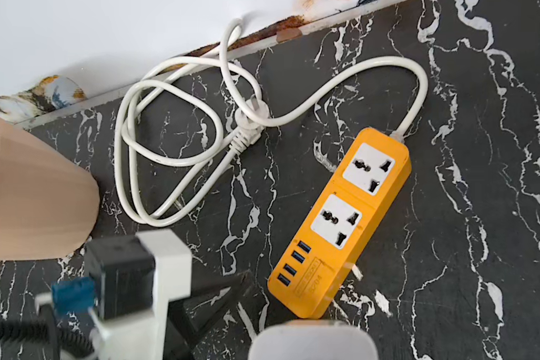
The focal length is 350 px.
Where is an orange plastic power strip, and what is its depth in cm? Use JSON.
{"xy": [362, 188], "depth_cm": 29.8}
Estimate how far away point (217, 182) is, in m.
0.382
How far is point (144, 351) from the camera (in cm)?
19.1
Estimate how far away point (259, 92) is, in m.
0.385
